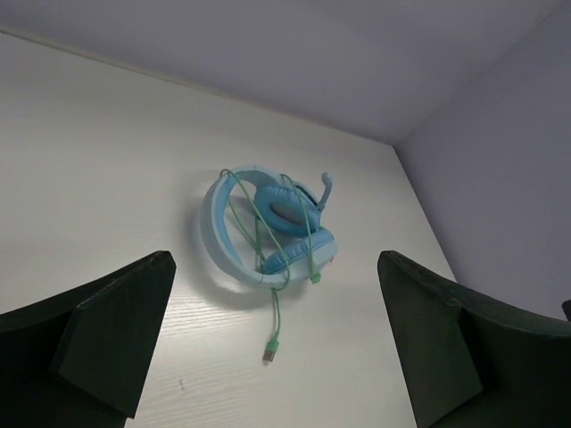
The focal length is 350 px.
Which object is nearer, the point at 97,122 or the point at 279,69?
the point at 97,122

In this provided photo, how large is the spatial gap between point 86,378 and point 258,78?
68.7 centimetres

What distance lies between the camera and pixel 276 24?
602 millimetres

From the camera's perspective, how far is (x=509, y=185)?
29.65 inches

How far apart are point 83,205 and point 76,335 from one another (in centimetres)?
39.8

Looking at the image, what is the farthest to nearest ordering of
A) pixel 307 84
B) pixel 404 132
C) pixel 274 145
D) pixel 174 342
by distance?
pixel 404 132
pixel 307 84
pixel 274 145
pixel 174 342

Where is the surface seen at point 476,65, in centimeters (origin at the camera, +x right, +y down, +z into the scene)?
(43.8, -35.6, 80.1)

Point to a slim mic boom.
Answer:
[326,189]

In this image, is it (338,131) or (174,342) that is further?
(338,131)

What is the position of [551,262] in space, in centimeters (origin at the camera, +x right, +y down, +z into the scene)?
(51.9, 8.6, 67.9)

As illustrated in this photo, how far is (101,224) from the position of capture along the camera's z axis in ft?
1.394

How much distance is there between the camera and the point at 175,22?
560 mm

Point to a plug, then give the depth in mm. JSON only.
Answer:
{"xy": [268, 354], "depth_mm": 458}

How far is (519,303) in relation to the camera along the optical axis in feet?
2.357

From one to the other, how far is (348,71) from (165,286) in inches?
27.65

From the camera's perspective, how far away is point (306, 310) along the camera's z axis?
0.526 meters

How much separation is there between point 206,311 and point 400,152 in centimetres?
76.8

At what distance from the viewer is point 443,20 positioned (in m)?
0.672

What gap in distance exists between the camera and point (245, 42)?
619 mm
